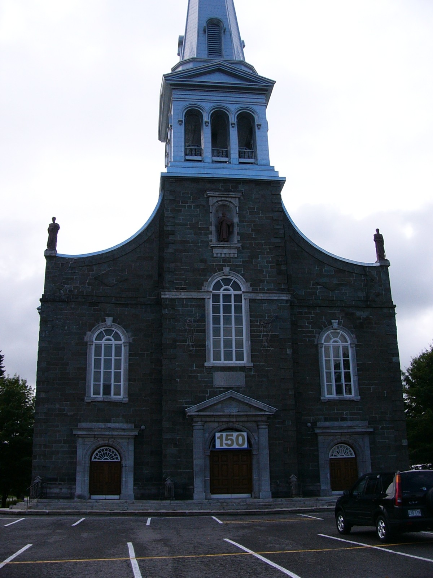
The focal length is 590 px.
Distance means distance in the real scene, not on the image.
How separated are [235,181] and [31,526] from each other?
17.6 m

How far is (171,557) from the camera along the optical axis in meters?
11.0

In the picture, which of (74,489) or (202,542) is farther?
(74,489)

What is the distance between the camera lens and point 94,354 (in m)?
25.5

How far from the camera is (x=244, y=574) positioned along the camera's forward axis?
9.34 meters

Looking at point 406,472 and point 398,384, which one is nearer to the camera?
point 406,472

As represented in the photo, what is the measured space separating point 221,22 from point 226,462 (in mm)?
23515

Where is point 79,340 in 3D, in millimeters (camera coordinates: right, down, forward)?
(-5913, 2220, 25438)

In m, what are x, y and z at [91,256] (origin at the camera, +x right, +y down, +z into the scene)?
(-5.64, -1.46, 26.67)

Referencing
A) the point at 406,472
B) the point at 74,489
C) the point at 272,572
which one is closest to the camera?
the point at 272,572

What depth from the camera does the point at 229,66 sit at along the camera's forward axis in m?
29.9

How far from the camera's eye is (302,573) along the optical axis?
367 inches

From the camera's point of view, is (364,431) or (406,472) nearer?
(406,472)

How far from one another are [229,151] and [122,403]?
13.2 metres

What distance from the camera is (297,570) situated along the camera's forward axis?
9.52 meters

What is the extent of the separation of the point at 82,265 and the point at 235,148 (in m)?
9.51

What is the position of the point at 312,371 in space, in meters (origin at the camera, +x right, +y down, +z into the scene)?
(4.28, 3.68, 26.31)

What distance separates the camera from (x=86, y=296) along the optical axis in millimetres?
25984

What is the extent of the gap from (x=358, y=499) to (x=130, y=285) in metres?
15.8

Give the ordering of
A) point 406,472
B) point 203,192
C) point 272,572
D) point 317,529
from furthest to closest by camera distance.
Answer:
point 203,192, point 317,529, point 406,472, point 272,572

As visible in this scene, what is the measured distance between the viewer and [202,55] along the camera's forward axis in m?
31.6

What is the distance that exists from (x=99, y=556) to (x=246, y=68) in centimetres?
2650

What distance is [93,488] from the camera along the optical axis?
2395cm
